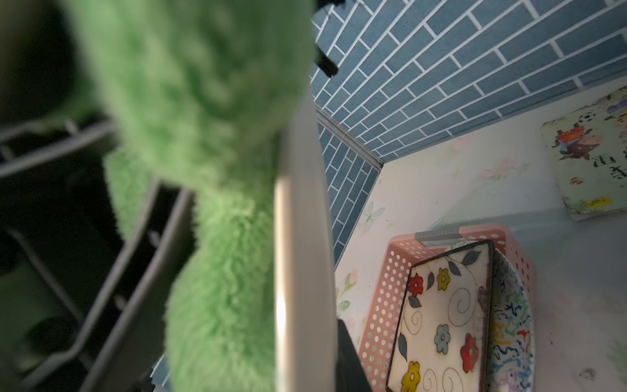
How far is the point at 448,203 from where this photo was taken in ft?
1.612

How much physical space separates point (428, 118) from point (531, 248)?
404 millimetres

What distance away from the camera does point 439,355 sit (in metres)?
0.292

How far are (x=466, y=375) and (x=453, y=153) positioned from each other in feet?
1.530

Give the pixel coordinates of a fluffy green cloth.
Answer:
(210, 136)

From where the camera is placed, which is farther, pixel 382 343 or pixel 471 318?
pixel 382 343

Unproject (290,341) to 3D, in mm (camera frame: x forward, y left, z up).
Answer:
(56, 7, -33)

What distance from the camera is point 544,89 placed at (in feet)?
1.392

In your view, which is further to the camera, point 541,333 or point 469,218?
point 469,218

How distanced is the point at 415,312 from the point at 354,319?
0.702ft

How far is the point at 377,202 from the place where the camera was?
2.470ft

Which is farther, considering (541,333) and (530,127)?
(530,127)

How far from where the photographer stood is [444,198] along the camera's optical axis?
0.506 metres

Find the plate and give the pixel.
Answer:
(301, 237)

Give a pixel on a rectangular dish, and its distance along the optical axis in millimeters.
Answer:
(444, 312), 313 millimeters

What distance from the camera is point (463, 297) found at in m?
0.288

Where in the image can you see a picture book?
(589,159)

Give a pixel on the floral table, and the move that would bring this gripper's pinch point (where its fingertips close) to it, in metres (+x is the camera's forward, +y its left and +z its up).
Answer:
[441, 189], offset (0.433, -0.299, 0.081)

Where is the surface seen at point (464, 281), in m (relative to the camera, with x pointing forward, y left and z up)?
(0.298, -0.200, -0.098)

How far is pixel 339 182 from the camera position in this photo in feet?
2.728

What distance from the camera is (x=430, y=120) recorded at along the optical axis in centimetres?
61.2

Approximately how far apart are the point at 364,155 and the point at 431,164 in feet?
0.958

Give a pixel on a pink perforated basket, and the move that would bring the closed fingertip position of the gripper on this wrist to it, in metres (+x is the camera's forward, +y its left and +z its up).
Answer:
[383, 305], offset (0.317, -0.125, -0.129)
